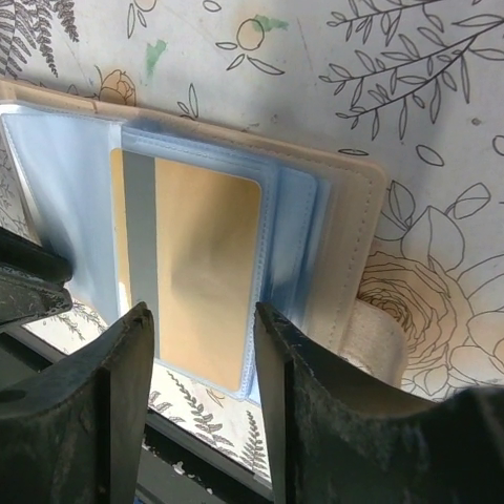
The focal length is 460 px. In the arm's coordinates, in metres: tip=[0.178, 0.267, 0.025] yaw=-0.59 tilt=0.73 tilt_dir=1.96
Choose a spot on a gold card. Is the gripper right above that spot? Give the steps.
Gold card: pixel (203, 252)
Spot straight below the gripper: (221, 299)
Error right in the picture ≈ -0.007 m
Error up in the picture ≈ 0.016 m
Picture right, in the arm's axes = (cos(yaw), sin(yaw)) = (cos(-0.59), sin(-0.59)) = (0.831, -0.556)
Picture up, in the arm's axes = (-sin(yaw), cos(yaw)) = (0.556, 0.831)
Move = error right · picture right + error up · picture up = -0.007 · (0.831, -0.556) + 0.016 · (0.556, 0.831) = (0.003, 0.017) m
Goal = tip + move = (0.178, 0.267) + (0.003, 0.017) = (0.181, 0.284) m
Distance to move = √(0.003² + 0.017²) = 0.017 m
Lined up (within 0.02 m)? 0.017 < 0.02, so yes
